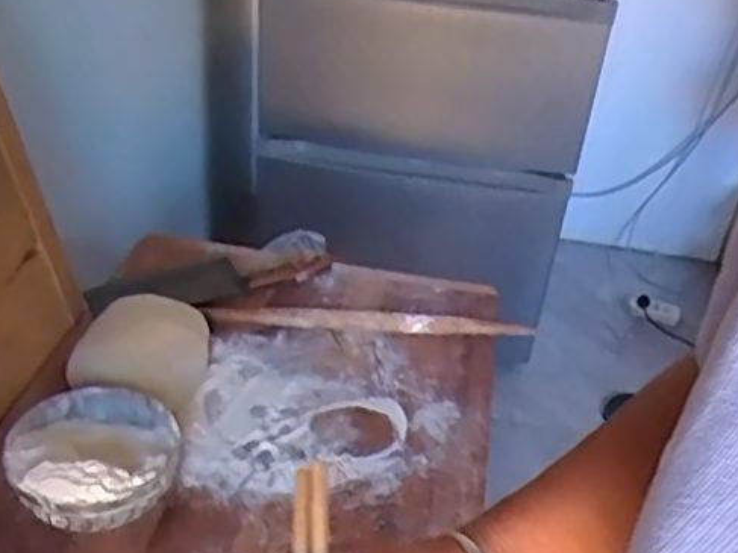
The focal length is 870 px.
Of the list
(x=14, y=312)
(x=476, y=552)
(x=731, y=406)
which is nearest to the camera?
(x=731, y=406)

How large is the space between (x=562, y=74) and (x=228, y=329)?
0.877 m

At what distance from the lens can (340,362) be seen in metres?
0.988

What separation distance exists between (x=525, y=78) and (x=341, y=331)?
2.554 ft

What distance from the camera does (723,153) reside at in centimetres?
225.4

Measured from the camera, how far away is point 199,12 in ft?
6.476

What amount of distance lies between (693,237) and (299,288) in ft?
5.285

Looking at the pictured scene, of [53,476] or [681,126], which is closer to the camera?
[53,476]

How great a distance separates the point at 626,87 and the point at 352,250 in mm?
888

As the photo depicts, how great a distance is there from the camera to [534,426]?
187.5 cm

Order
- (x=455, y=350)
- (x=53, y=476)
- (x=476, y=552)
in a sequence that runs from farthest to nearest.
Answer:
(x=455, y=350), (x=53, y=476), (x=476, y=552)

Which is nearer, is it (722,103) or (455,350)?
(455,350)

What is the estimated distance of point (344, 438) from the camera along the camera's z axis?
87.7 centimetres

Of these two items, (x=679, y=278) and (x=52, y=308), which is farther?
(x=679, y=278)

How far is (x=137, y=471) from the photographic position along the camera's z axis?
2.380ft

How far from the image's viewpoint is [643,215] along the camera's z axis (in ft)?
7.767

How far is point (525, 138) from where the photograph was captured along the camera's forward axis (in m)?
1.672

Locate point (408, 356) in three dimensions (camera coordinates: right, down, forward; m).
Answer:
(0.046, 0.093, 0.998)

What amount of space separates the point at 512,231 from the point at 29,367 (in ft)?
3.546

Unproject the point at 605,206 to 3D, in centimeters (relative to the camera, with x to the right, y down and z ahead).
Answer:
(63.9, -18.7, 235.4)

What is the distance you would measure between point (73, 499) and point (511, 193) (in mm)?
1222

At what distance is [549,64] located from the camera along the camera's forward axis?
61.77 inches

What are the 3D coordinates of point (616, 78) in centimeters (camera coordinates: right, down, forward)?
(60.8, -48.7, 215.9)
